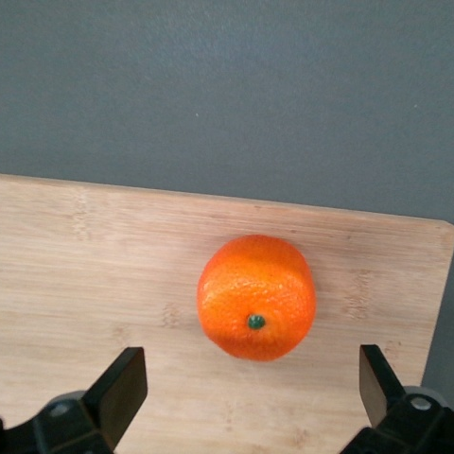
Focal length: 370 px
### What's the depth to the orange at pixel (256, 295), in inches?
7.3 in

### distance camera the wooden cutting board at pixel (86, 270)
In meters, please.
0.240 m

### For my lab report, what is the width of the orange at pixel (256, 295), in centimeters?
6.4 cm

